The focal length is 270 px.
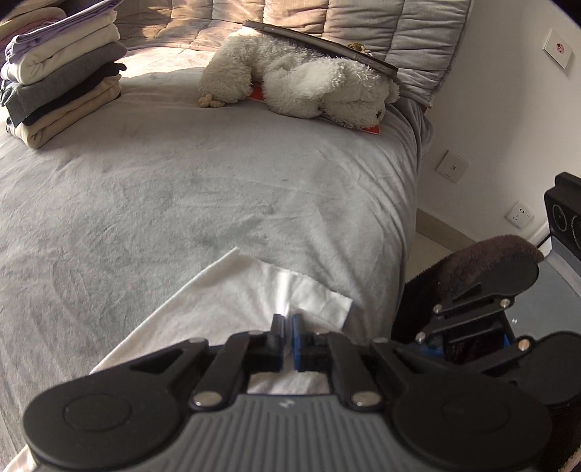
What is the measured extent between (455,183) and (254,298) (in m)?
0.821

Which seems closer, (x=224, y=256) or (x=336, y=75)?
(x=224, y=256)

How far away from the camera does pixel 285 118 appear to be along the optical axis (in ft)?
1.109

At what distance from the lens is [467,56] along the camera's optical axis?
44.3cm

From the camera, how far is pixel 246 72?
0.333 meters

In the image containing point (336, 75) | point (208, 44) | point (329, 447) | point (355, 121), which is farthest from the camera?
point (208, 44)

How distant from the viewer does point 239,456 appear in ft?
0.132

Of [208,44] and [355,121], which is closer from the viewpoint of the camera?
[355,121]

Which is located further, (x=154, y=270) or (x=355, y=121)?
(x=355, y=121)

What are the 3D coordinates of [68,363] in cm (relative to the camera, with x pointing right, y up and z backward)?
(-14.3, -7.0, -12.4)

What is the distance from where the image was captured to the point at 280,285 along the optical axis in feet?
0.609

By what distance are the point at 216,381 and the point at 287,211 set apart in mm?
180

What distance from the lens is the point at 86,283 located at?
159 mm

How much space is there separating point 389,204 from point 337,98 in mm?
176

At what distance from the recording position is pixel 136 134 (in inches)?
10.65

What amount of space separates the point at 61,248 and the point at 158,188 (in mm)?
105

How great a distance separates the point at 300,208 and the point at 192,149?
0.139 m

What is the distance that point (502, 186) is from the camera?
648mm

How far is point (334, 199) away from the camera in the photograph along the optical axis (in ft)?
0.818

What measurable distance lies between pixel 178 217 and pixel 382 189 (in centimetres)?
20.7

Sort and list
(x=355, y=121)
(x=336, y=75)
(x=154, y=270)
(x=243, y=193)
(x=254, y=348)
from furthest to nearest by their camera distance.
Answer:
1. (x=355, y=121)
2. (x=336, y=75)
3. (x=243, y=193)
4. (x=154, y=270)
5. (x=254, y=348)

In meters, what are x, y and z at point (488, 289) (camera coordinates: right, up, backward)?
(0.138, -0.023, -0.148)

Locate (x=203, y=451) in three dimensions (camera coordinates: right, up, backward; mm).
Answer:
(-16, -38, -41)
